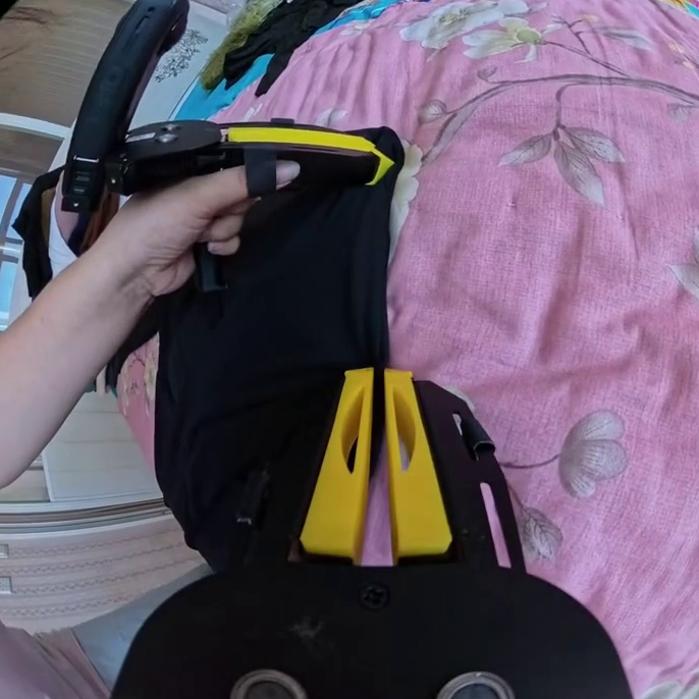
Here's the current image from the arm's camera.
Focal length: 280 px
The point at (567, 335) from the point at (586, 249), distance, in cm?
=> 4.5 cm
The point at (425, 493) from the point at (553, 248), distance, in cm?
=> 13.1 cm
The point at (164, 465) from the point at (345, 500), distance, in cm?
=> 44.2 cm
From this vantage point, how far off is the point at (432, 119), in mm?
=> 165 mm
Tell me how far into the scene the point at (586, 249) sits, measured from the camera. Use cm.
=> 10.4 cm
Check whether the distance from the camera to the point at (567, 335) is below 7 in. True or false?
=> True
